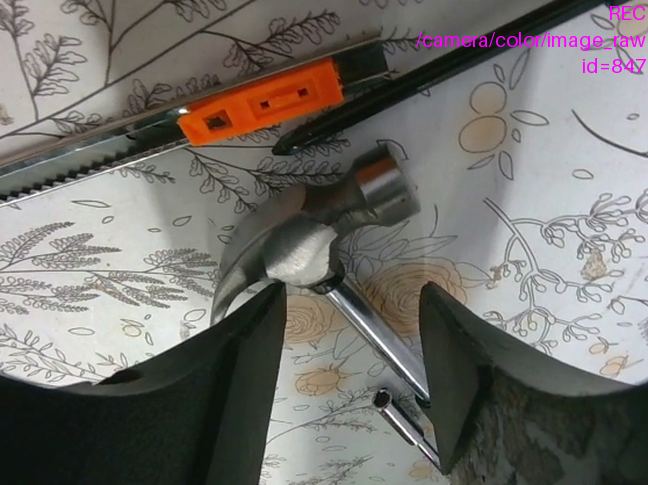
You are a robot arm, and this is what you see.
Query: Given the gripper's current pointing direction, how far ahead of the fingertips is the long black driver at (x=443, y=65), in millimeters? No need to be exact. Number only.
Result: 13
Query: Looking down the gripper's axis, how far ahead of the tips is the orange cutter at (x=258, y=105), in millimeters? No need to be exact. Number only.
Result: 6
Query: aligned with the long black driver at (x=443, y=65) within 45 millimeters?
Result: no
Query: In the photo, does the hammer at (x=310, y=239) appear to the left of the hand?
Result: yes
